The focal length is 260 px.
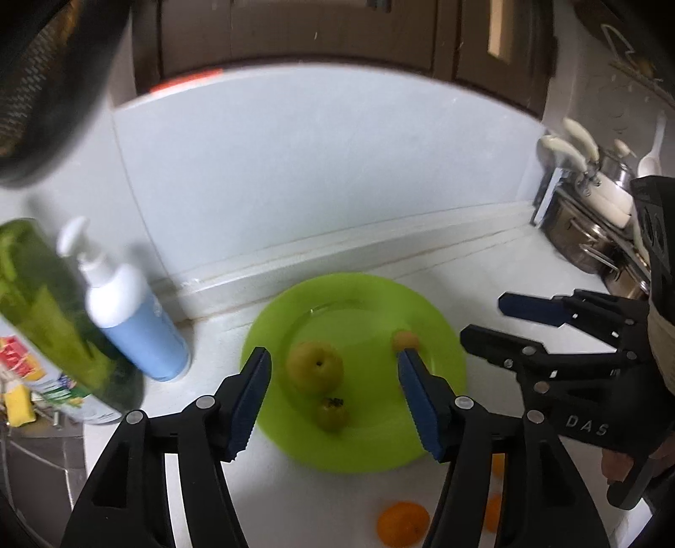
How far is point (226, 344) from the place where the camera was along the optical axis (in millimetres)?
264

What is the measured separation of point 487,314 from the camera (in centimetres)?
30.2

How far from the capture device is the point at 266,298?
30.9 centimetres

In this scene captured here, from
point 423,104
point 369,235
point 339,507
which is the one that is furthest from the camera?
point 369,235

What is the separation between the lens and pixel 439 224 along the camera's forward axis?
1.182ft

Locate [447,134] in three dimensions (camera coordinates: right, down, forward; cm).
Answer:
(14.2, -19.0, 26.2)

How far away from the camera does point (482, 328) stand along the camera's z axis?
13.1 centimetres

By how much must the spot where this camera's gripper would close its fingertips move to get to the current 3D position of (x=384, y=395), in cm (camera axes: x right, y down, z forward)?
(4.7, 6.7, 9.5)

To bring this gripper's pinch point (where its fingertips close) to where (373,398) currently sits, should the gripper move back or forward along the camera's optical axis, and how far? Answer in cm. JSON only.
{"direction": "forward", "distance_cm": 9.2}

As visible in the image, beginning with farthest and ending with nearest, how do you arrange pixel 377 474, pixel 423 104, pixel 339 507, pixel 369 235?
pixel 369 235 > pixel 423 104 > pixel 377 474 > pixel 339 507

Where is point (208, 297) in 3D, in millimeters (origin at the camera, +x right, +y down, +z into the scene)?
(-144, 12, 270)

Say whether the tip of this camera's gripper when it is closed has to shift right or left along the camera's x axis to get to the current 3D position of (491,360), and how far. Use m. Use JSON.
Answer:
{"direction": "right", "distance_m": 0.086}

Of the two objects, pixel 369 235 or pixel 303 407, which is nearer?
pixel 303 407

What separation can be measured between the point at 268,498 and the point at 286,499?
0.052 ft

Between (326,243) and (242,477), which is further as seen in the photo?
(326,243)

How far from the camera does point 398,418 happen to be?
0.679ft

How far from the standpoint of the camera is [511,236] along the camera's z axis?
1.451 feet

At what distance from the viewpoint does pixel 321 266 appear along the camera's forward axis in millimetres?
313

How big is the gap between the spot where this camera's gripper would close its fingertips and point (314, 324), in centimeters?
14.9

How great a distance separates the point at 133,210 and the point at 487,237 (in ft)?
1.770

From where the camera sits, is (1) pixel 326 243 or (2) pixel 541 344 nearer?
(2) pixel 541 344

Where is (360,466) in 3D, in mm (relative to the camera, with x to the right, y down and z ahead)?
(21, 142, 168)

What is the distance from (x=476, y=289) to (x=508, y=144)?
10.07 inches

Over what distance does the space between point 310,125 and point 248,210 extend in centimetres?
10.2

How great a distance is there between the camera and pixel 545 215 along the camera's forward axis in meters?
0.448

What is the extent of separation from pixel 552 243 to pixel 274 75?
63.1 cm

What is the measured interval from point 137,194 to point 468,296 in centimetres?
40.2
